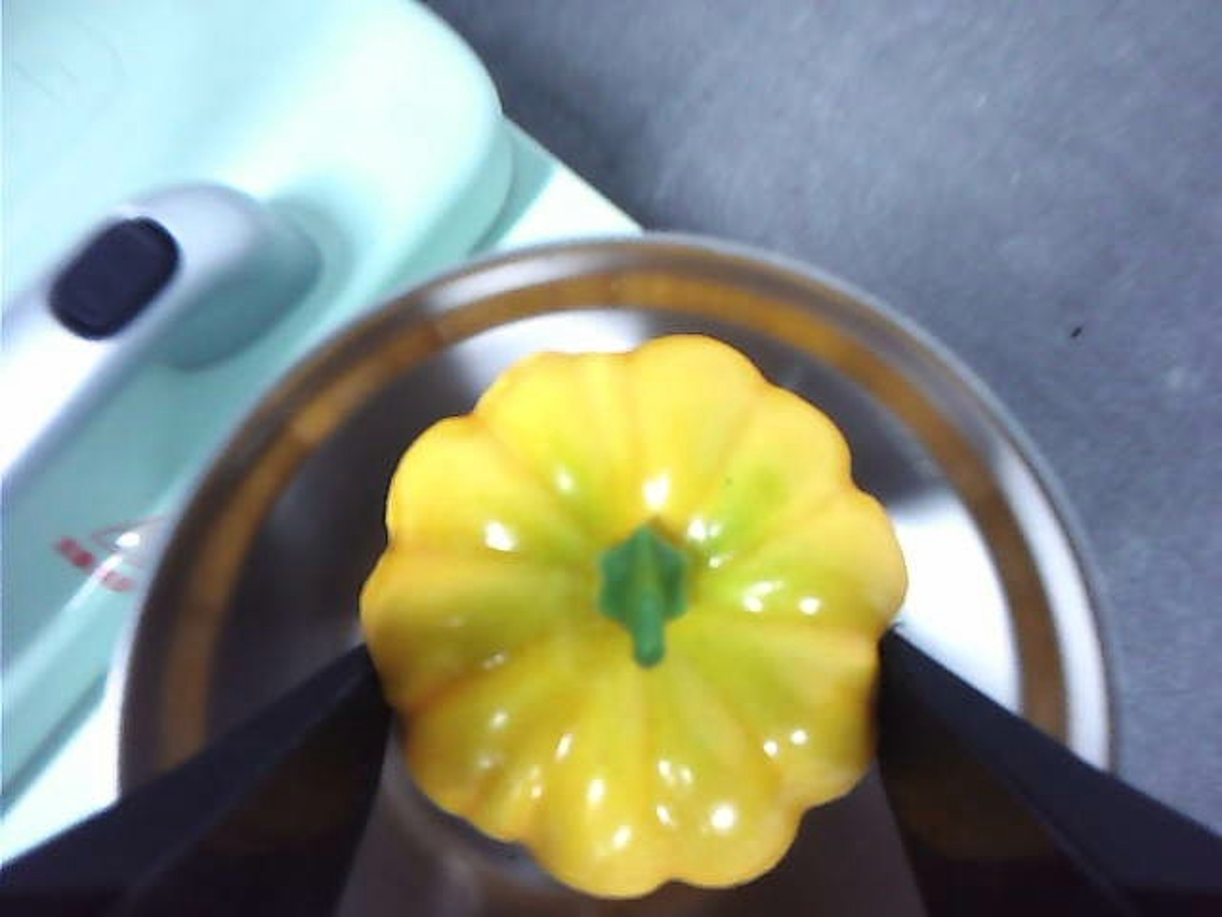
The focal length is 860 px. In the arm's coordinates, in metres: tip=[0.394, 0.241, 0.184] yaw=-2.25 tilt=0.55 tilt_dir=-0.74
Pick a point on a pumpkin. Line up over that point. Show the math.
Pumpkin: at (638, 612)
Spot straight below the gripper: (632, 662)
Gap right in the image ≈ -0.001 m
Gap up in the image ≈ 0.007 m
Image right, in the arm's axes = (cos(yaw), sin(yaw)) = (cos(-2.25), sin(-2.25)) = (-0.628, -0.778)
Image up, in the arm's axes = (-sin(yaw), cos(yaw)) = (0.778, -0.628)
Move = gap right * image right + gap up * image up = -0.001 * (-0.628, -0.778) + 0.007 * (0.778, -0.628) = (0.006, -0.004) m
New position = tip + move = (0.394, 0.241) + (0.006, -0.004) = (0.400, 0.237) m
Distance to move = sqrt(0.006^2 + (-0.004)^2) = 0.007 m
Lined up before moving (within 0.02 m)? 0.007 < 0.02, so yes
